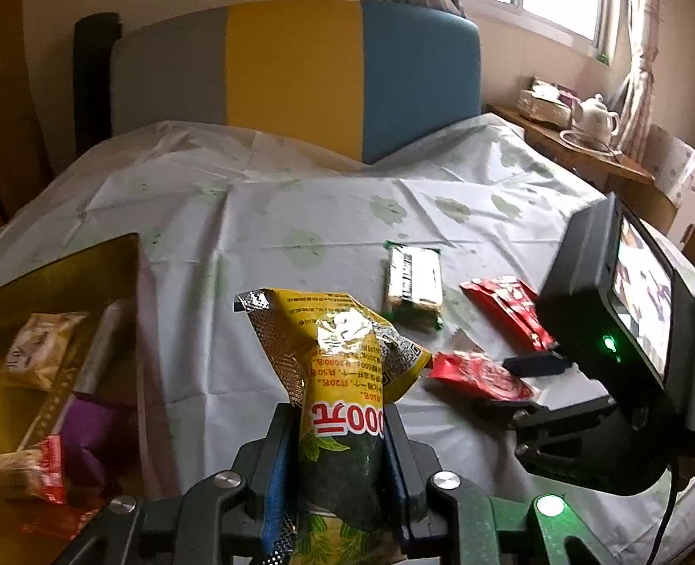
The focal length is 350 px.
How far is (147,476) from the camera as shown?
11.9 centimetres

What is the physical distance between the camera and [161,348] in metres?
0.246

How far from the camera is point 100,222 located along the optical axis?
1.312ft

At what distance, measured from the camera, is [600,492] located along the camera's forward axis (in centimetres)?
16.4

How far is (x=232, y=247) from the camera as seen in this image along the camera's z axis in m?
0.347

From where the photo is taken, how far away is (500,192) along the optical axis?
521mm

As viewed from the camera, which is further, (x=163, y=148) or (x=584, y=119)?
(x=584, y=119)

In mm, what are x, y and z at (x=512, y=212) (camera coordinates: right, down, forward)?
(244, -108, 473)

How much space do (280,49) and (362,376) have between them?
3.247 ft

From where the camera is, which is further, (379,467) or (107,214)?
(107,214)

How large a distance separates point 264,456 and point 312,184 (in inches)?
17.16

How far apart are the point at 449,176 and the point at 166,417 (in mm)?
826

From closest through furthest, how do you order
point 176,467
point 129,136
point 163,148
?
point 176,467
point 163,148
point 129,136

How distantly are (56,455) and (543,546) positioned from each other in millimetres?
235

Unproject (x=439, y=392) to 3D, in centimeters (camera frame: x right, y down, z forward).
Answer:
(6.6, 7.7, 23.4)

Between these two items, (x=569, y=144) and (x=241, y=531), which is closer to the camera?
(x=241, y=531)

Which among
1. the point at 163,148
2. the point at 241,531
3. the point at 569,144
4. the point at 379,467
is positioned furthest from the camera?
the point at 569,144

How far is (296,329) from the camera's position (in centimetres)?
11.3

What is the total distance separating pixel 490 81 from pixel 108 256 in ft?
4.682

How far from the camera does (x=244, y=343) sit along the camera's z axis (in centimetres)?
25.4

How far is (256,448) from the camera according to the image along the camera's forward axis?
8.6 centimetres

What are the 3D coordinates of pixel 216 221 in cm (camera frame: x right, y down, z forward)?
(-15.3, -7.5, 39.2)

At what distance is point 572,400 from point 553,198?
42.8 cm
